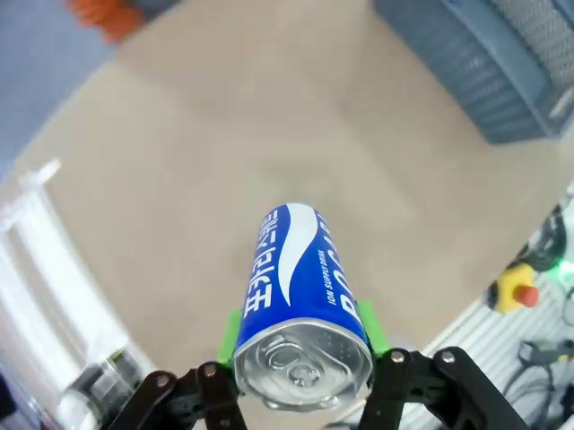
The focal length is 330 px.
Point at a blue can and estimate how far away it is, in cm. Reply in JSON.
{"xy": [301, 357], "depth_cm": 10.7}
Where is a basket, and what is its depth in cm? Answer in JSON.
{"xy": [518, 84], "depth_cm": 25.0}
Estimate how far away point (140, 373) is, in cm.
37.5
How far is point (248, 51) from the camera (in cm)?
37.8
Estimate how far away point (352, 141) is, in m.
0.38
